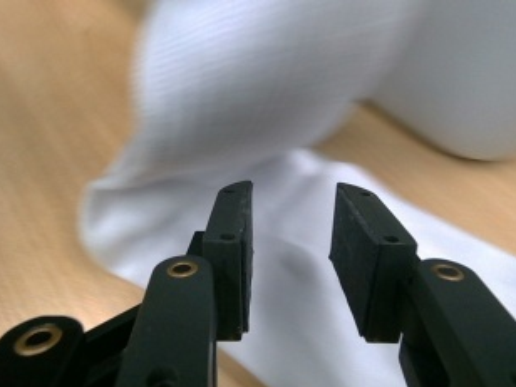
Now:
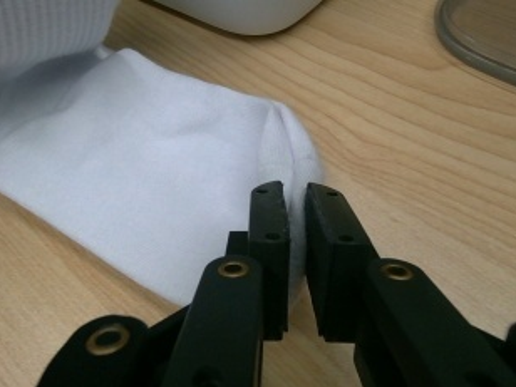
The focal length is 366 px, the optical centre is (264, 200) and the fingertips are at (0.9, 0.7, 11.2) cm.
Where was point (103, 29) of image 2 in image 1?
[319, 129]
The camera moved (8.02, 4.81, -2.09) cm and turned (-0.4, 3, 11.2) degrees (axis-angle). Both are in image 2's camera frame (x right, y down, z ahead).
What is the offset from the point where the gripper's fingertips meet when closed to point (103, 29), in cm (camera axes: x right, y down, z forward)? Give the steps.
In image 1: (319, 129)
Lens distortion: small
Corrected for the turn = (319, 129) rotated by (0.4, -3, -11.2) degrees = (285, 119)
Disparity in x = 285 − 103 = 182 px
Pixels from centre = 285 − 264 = 21 px
Depth = (focal length × move right − pixels from centre × move ahead) / disparity = (366 × 8.02 − 21 × (-2.09)) / 182 = (2935.32 − (-43.89)) / 182 = 2979.21 / 182 = 16.4 cm
Right of the camera ≈ -7.3 cm
Down from the camera ≈ -7.8 cm
Offset = (right, down, depth) − fingertips = (-7.3, -7.8, 16.4) − (0.9, 0.7, 11.2) = (-8.2, -8.5, 5.2) cm
Between the fingers? no
